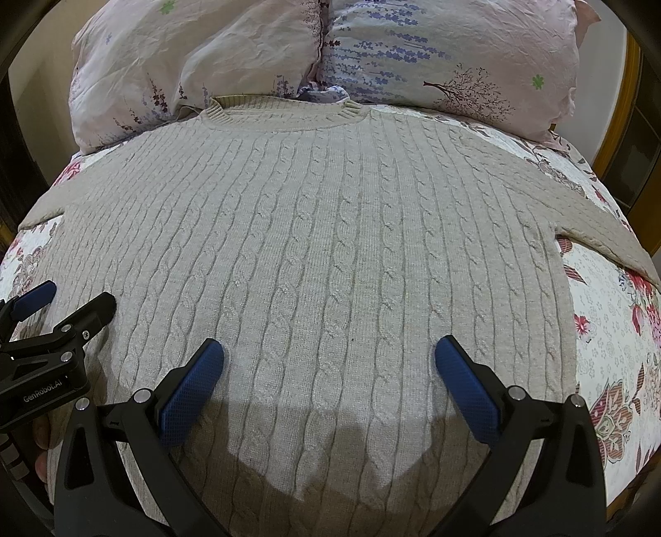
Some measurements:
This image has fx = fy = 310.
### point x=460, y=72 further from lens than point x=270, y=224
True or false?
true

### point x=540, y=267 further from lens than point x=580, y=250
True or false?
false

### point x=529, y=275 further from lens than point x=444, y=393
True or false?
true

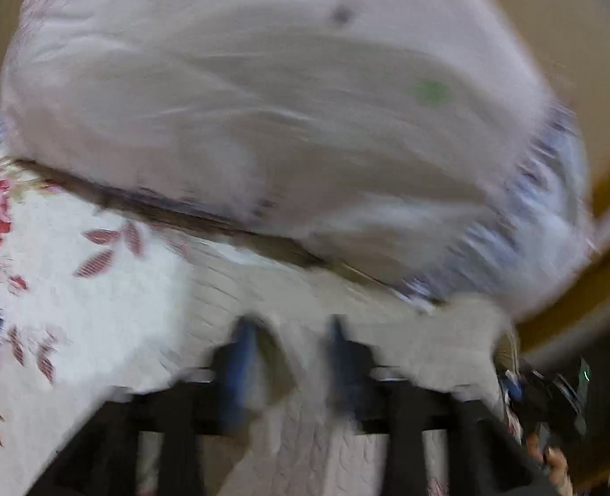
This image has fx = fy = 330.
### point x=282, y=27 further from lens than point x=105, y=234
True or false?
false

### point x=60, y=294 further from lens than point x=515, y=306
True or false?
false

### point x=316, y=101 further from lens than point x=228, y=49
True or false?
true

